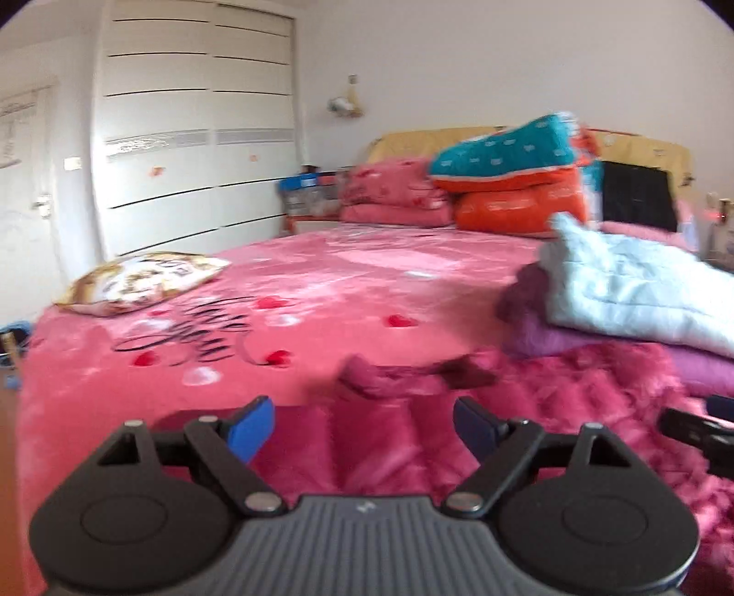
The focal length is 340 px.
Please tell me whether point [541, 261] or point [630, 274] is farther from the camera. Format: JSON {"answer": "point [541, 261]"}
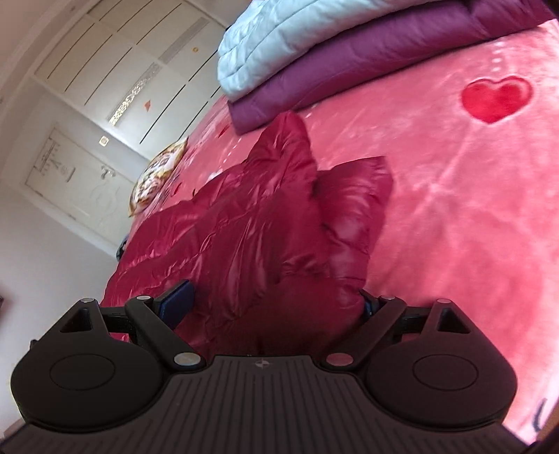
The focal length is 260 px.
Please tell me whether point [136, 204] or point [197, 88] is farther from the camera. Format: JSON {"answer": "point [197, 88]"}
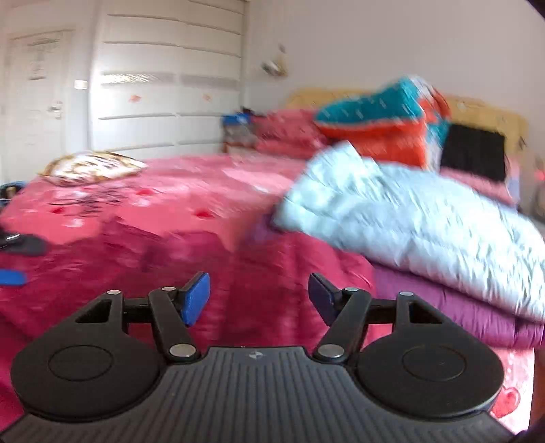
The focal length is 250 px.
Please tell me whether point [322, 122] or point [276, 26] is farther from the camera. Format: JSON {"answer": "point [276, 26]"}
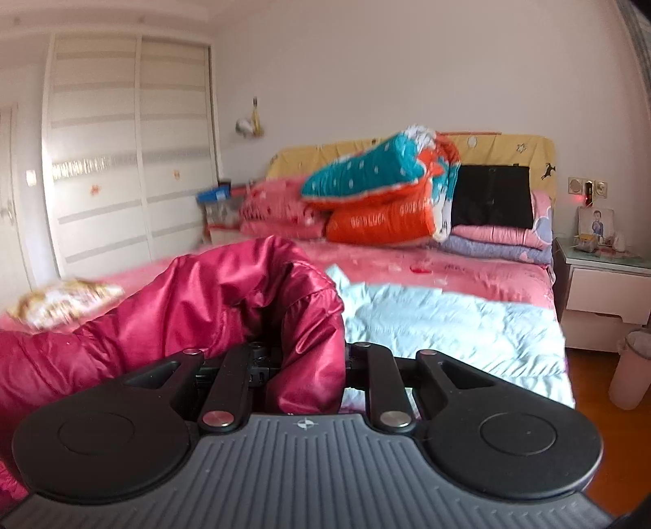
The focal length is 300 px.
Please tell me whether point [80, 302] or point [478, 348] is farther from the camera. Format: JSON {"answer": "point [80, 302]"}
